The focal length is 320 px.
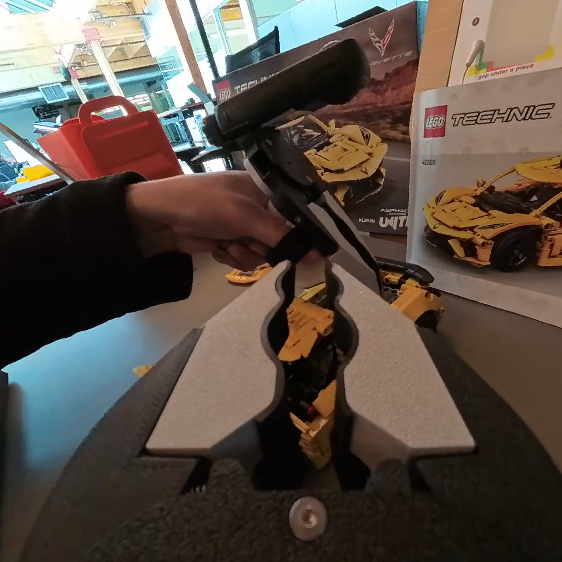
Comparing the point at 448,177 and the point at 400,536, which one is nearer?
the point at 400,536

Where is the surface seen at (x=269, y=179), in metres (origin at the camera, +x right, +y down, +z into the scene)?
(-0.007, -0.071, 0.232)

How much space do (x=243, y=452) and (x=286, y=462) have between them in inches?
6.35

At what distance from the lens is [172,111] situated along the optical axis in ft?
13.950

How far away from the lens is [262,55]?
1231 mm

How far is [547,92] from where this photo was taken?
22.0 centimetres

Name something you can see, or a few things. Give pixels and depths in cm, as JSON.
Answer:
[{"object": "red bag", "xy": [115, 145], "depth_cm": 106.2}]

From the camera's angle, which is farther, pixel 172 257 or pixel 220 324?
pixel 172 257

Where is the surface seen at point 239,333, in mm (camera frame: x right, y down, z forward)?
(-12, 16, 94)

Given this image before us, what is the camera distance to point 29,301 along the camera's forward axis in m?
0.273

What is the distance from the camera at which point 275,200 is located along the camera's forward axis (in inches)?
9.13

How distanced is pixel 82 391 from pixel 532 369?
0.438m

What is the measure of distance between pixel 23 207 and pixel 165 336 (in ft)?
0.653

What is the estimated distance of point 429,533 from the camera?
4.3cm

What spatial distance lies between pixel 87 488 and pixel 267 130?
24.8 cm

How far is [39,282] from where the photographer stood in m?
0.268

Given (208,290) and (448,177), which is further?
(208,290)

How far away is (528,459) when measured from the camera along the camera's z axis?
0.179 feet
